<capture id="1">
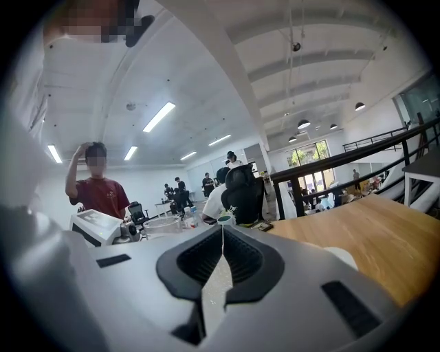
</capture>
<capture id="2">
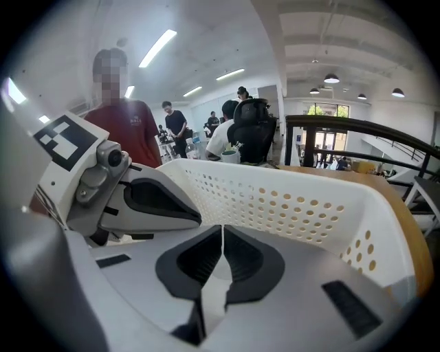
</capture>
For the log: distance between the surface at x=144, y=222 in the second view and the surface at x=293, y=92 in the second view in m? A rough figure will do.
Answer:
The distance is about 7.3 m.
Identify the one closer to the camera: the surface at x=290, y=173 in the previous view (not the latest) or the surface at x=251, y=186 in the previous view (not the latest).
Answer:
The surface at x=290, y=173 in the previous view (not the latest), by the look of it.
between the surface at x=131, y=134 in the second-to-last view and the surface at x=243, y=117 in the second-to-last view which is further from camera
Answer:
The farther one is the surface at x=243, y=117 in the second-to-last view.
